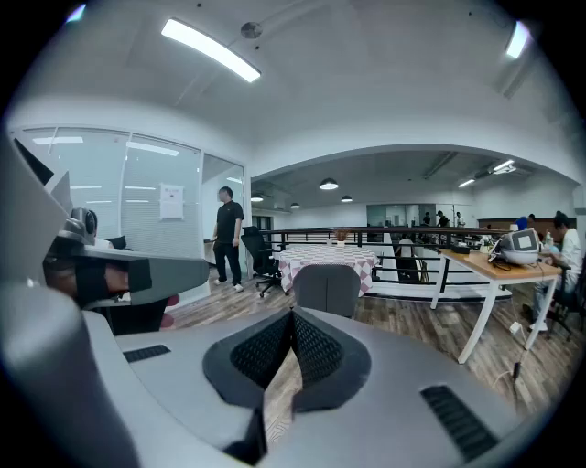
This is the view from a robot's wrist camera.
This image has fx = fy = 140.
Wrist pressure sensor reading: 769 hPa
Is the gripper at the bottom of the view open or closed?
Slightly open
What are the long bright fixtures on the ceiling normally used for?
Lighting the room
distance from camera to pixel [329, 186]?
3.64m.
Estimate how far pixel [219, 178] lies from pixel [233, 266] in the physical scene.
2.19m.
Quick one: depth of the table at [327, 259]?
1.14m.
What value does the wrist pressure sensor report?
769 hPa
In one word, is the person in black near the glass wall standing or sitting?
Standing
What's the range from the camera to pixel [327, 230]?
2.17m.
